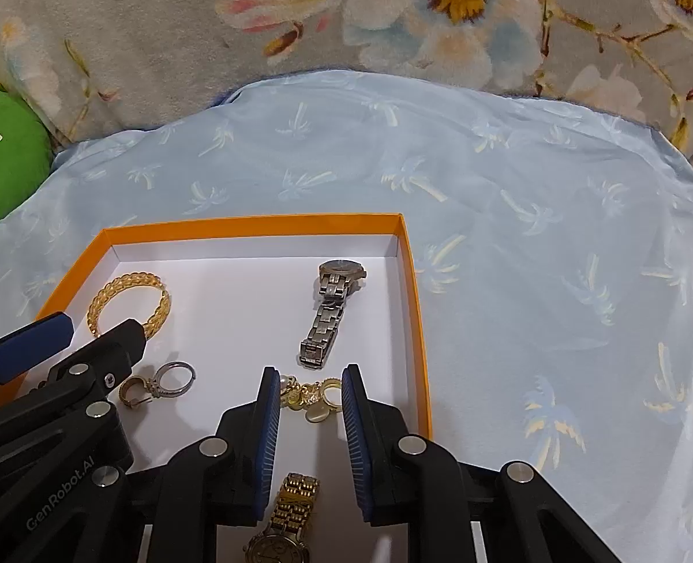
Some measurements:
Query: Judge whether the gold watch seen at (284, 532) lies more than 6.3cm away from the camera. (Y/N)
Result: Y
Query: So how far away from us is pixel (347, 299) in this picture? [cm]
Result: Estimated at 19cm.
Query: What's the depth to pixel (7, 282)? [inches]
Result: Roughly 9in from the viewpoint.
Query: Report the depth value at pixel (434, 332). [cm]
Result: 18cm or so.
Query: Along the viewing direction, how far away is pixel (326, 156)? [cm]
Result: Around 30cm.
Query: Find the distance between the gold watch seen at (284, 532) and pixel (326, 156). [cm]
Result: That's roughly 28cm.
